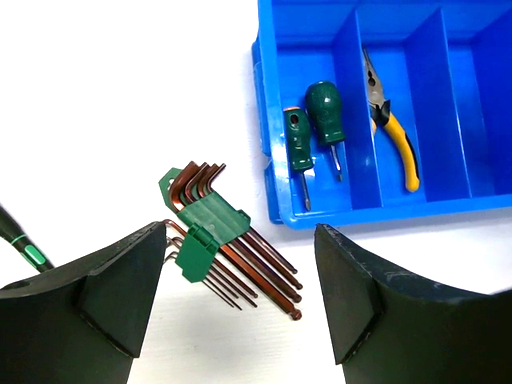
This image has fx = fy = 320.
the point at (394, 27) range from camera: 31cm.
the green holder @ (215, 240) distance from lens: 29cm.
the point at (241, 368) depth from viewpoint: 30cm.
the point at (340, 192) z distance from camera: 32cm.
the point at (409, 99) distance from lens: 33cm.
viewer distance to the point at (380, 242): 32cm.
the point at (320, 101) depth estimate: 29cm.
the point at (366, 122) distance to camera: 27cm.
